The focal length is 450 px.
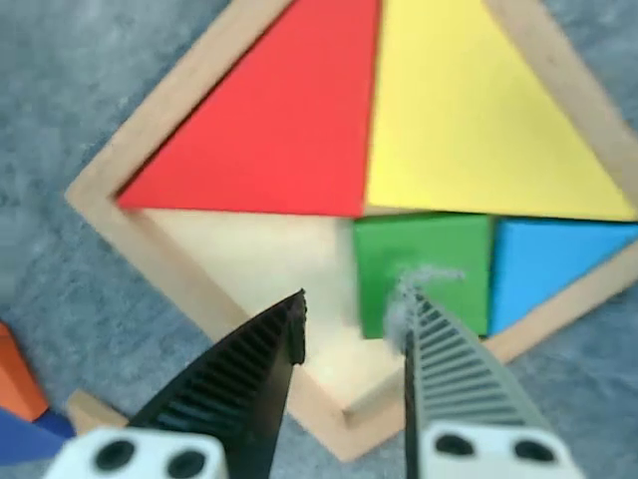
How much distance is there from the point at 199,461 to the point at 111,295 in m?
0.09

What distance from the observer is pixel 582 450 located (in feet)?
0.48

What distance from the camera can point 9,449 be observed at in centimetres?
15.6

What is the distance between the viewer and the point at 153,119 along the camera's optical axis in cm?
11.3

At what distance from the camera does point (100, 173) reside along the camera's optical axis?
120 mm

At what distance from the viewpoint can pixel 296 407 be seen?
145 millimetres

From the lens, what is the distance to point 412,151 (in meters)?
0.11

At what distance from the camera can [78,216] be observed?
13.4 centimetres

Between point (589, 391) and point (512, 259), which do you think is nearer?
point (512, 259)

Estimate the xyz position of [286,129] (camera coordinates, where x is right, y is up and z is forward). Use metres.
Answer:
(-0.008, 0.027, 0.111)

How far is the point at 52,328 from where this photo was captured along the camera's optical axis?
0.487ft

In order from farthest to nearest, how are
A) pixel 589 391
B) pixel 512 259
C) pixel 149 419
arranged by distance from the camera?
pixel 589 391, pixel 512 259, pixel 149 419

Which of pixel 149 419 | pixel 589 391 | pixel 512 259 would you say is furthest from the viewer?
pixel 589 391

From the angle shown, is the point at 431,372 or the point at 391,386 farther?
the point at 391,386

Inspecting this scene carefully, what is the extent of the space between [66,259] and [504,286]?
129 mm

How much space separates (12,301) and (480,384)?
143 millimetres

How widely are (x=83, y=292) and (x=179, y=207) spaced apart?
0.05 meters

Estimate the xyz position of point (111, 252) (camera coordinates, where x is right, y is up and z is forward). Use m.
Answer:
(-0.063, -0.004, 0.137)

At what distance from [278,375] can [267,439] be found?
14 millimetres

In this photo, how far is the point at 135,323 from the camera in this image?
145 millimetres

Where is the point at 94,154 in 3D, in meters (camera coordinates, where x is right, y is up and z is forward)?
(-0.063, 0.024, 0.127)

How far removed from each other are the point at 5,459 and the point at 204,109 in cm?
14.5
